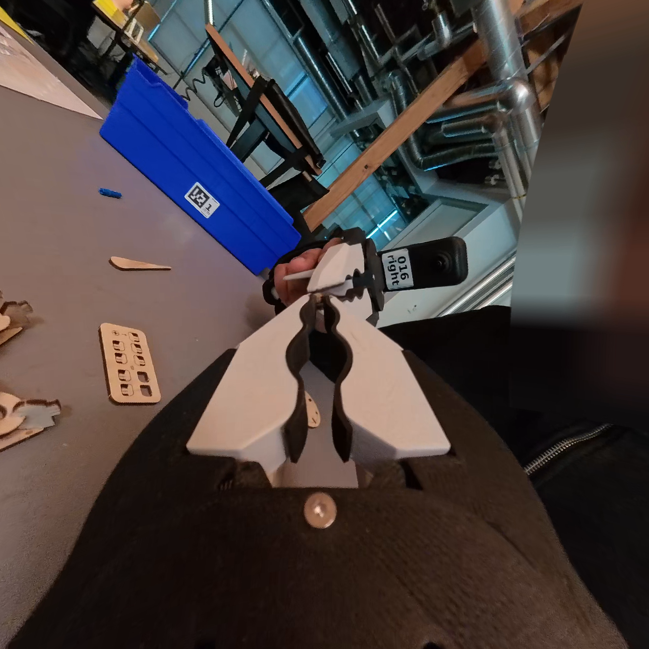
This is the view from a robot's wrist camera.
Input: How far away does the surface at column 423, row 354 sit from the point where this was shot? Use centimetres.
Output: It's 38.5 cm away.
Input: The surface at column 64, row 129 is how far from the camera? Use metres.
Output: Around 0.285 m.
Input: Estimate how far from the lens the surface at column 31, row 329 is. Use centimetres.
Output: Somewhere near 12.7 cm.
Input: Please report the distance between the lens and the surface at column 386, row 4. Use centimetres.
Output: I'd estimate 308.1 cm.
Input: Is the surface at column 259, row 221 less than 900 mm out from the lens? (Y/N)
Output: Y.
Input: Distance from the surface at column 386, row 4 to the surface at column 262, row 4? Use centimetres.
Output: Roughly 320.4 cm.
